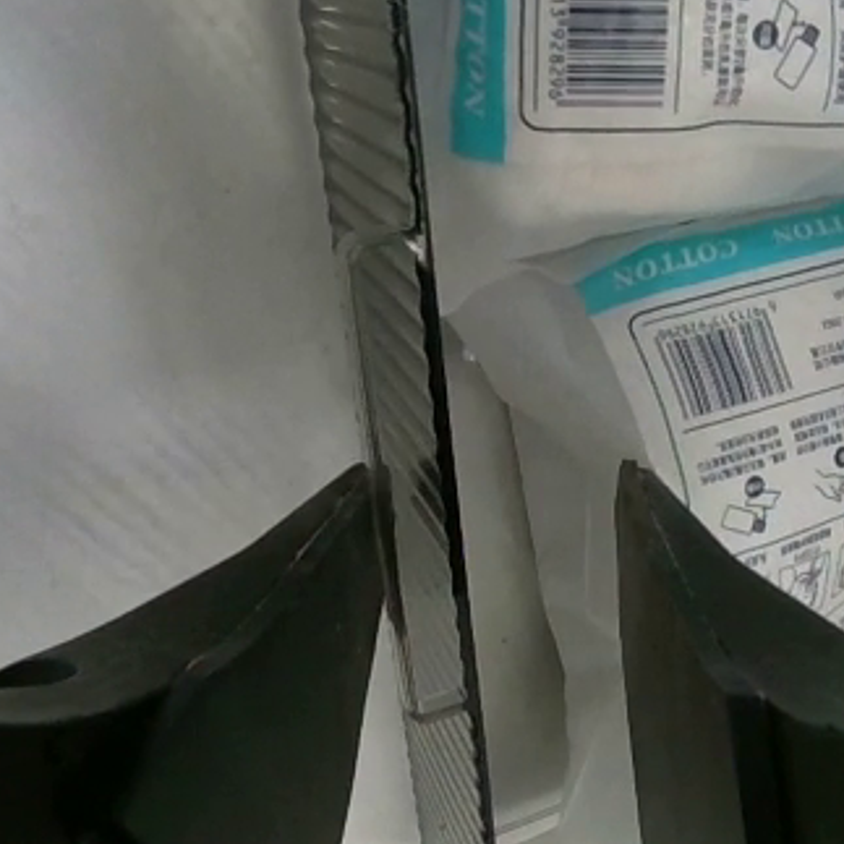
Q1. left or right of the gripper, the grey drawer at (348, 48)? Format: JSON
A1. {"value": "left"}

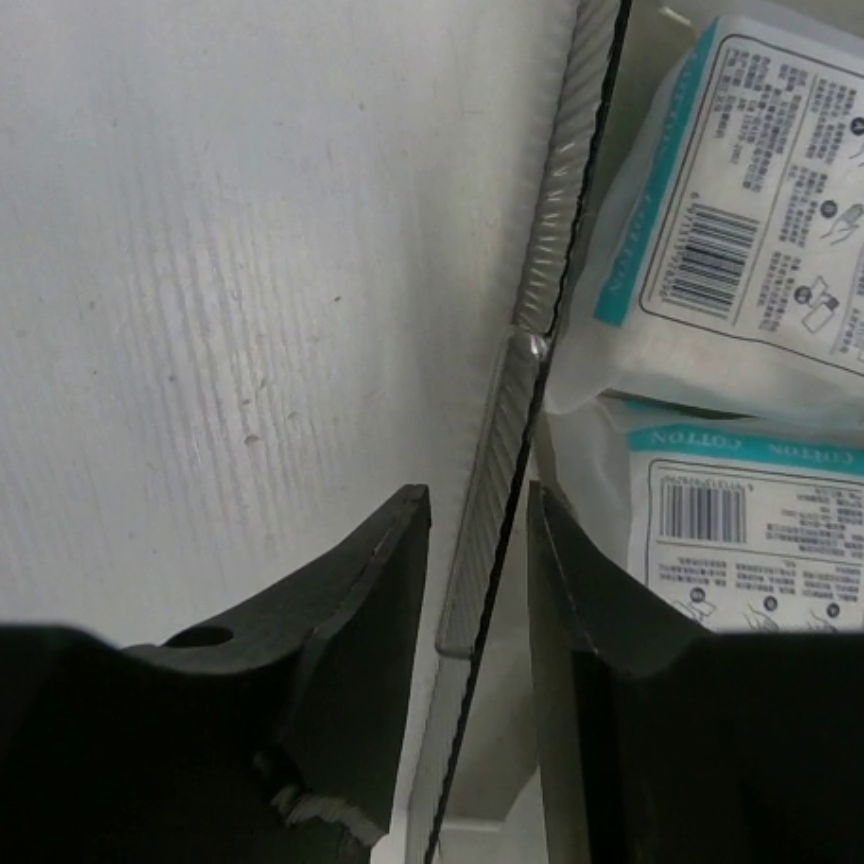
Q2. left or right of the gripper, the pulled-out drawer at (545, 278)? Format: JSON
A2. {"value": "right"}

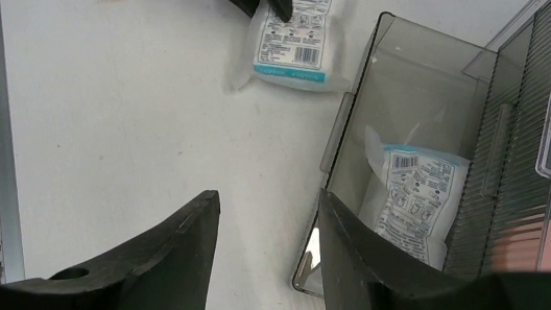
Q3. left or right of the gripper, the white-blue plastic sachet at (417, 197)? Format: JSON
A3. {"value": "right"}

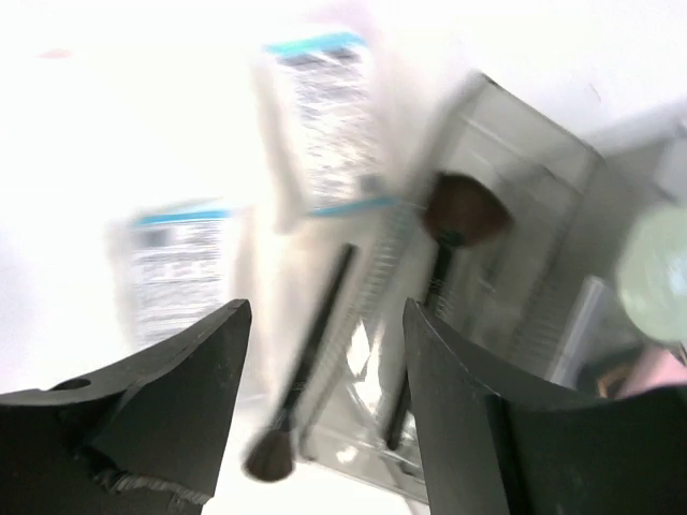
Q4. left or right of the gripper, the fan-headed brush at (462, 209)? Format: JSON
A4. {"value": "right"}

